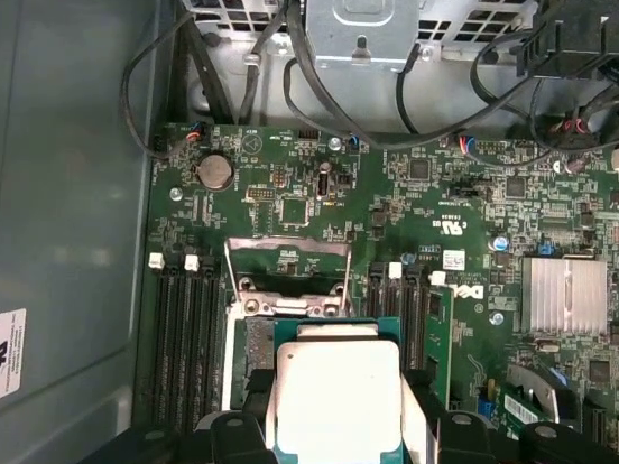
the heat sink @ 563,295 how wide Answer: ~4.7 cm
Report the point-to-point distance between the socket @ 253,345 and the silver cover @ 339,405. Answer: ~11.6 cm
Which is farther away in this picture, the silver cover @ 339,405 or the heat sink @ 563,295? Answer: the heat sink
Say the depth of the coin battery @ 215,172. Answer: ~26.4 cm
